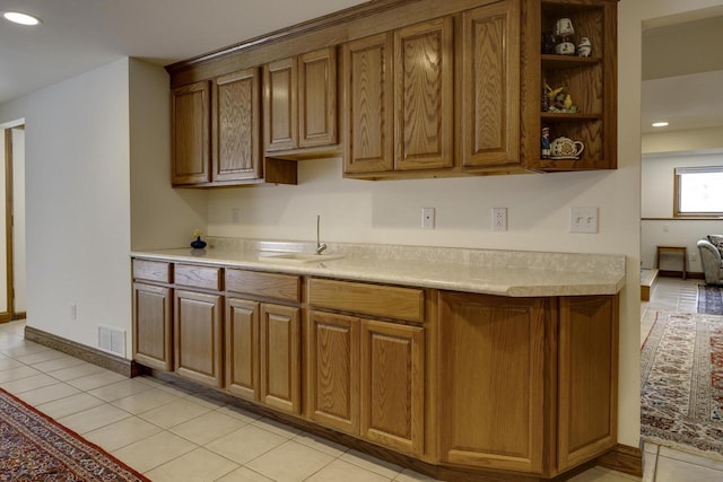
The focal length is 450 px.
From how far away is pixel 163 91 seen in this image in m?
3.44

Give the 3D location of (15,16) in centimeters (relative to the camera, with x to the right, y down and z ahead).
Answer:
(-194, -126, 251)

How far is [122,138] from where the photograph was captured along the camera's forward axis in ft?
10.7

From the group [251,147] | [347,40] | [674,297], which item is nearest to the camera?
[347,40]

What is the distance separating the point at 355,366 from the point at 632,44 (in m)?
1.92

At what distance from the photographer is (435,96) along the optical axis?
220cm

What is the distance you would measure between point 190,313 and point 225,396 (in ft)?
1.87

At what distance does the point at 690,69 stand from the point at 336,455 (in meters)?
3.28

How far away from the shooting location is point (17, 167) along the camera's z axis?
190 inches

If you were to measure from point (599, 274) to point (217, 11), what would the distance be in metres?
2.41

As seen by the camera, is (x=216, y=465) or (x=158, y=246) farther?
(x=158, y=246)

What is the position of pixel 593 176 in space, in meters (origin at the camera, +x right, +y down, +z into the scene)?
(1.10, -0.30, 2.11)

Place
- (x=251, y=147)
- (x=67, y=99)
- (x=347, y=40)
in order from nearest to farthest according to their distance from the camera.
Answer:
1. (x=347, y=40)
2. (x=251, y=147)
3. (x=67, y=99)

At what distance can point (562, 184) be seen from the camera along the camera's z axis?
2.19 m

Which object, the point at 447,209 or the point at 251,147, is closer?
the point at 447,209

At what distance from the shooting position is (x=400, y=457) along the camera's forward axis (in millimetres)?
2080

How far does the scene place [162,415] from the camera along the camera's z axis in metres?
2.62

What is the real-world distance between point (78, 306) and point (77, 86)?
5.88ft

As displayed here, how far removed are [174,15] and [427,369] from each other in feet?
7.67

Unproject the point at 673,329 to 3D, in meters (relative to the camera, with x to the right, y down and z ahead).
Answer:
(3.24, 0.91, 4.64)

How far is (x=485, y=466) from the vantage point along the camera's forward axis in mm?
1856

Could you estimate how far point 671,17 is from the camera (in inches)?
77.2

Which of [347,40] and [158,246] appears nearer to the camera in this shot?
[347,40]
